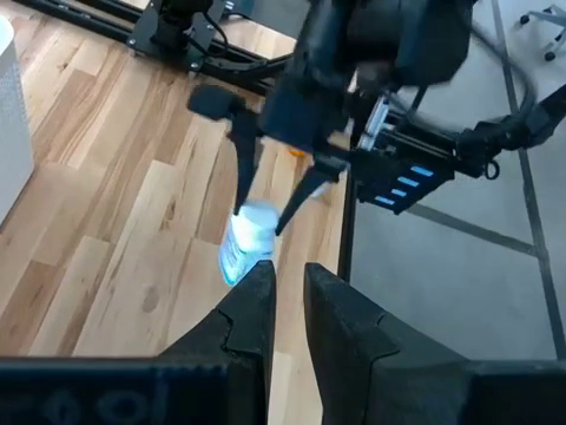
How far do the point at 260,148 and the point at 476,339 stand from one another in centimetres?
175.2

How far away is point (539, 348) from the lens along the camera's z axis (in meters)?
1.83

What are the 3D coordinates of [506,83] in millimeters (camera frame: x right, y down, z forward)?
(1579, -915, 2799)

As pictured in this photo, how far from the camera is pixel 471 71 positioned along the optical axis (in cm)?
271.5

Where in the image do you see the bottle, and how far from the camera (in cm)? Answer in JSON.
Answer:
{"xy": [249, 243], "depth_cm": 35.4}

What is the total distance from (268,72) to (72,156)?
1.107ft

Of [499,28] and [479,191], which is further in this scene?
[499,28]

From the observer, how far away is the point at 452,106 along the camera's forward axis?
2452mm

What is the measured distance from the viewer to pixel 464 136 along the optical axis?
2.590 ft

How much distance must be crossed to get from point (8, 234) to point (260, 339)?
0.51 meters

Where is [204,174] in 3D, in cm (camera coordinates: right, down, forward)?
(-12.2, -5.9, 58.6)

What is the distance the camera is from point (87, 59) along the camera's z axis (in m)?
0.60

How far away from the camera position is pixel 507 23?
10.400 feet

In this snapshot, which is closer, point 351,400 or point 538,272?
point 351,400

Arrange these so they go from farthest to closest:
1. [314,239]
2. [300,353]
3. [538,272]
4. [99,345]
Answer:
[538,272], [314,239], [300,353], [99,345]

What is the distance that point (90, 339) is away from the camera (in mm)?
432

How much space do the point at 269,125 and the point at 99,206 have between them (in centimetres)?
30.8

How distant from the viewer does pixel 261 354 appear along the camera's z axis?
6.3 centimetres
